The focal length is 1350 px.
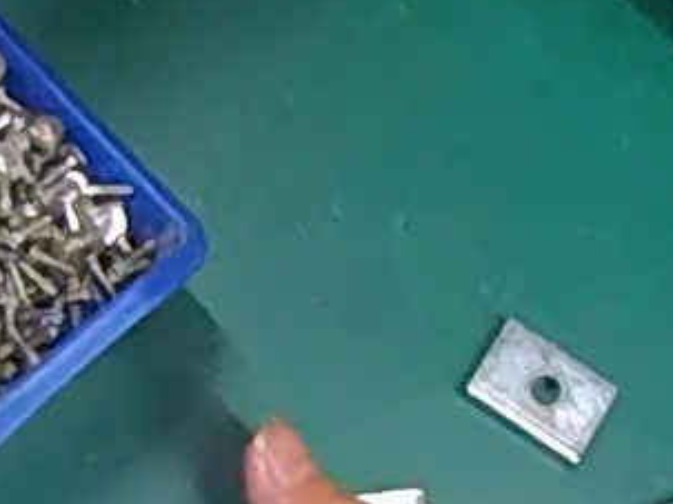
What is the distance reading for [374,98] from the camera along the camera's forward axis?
307mm

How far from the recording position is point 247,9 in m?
0.31

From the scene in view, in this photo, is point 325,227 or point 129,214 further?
point 325,227

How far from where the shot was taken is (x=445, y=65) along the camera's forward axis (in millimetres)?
310

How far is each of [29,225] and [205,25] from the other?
0.08 metres

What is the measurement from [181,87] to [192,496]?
0.09m

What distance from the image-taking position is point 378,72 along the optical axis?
0.31 metres

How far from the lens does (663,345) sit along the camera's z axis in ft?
0.98

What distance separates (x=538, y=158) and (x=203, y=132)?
0.248 ft

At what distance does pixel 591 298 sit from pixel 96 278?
0.375 ft

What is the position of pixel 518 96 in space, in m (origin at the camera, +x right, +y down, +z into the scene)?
(0.041, -0.035, 0.311)

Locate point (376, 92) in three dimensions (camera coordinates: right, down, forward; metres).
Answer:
(0.009, -0.036, 0.307)

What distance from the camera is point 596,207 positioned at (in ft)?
1.01

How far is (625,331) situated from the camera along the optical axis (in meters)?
0.30

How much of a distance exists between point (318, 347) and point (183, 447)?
1.42 inches

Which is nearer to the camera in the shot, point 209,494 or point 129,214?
point 129,214

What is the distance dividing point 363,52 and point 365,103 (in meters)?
0.01

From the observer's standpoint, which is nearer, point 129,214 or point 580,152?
point 129,214

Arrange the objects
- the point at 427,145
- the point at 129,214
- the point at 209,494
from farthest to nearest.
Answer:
the point at 427,145
the point at 209,494
the point at 129,214

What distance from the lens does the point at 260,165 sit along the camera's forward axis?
11.71 inches

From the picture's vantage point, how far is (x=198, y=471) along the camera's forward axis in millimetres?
277

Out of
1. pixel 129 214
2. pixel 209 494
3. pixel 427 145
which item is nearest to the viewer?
pixel 129 214

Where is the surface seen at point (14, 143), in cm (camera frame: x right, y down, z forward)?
(-5.9, -2.0, 24.5)
